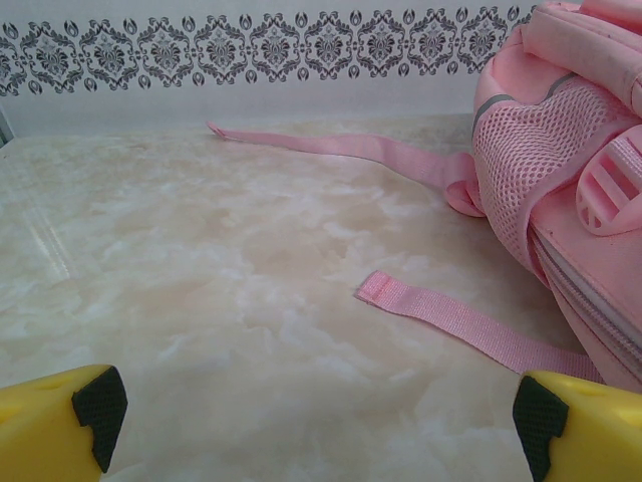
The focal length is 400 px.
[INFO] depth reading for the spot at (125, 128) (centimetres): 46.5
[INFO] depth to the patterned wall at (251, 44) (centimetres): 43.0
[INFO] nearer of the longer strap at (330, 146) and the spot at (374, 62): longer strap at (330, 146)
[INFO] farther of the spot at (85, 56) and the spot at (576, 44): spot at (85, 56)
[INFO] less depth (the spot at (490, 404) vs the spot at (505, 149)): spot at (490, 404)
